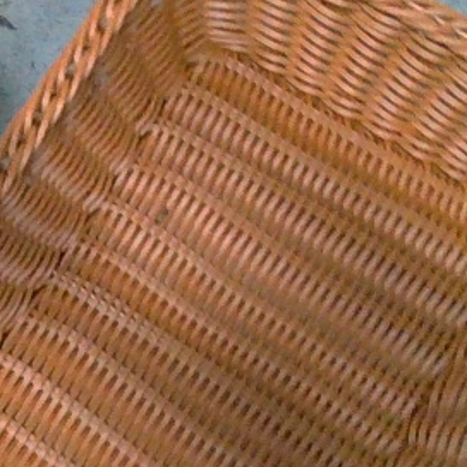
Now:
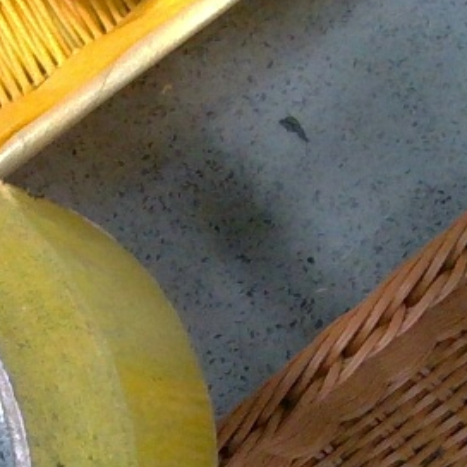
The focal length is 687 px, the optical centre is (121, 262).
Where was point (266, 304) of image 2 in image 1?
hidden
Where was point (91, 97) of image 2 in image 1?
out of view
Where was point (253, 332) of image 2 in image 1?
hidden
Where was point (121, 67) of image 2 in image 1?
out of view
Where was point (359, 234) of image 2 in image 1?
hidden
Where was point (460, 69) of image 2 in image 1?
out of view
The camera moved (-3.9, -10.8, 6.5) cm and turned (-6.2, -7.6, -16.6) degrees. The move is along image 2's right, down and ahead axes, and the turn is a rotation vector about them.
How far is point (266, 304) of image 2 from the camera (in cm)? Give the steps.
In image 1: hidden, so can't triangulate
Depth ≈ 25.5 cm
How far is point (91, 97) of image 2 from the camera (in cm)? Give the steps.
In image 1: out of view, so can't triangulate
Depth ≈ 19.9 cm
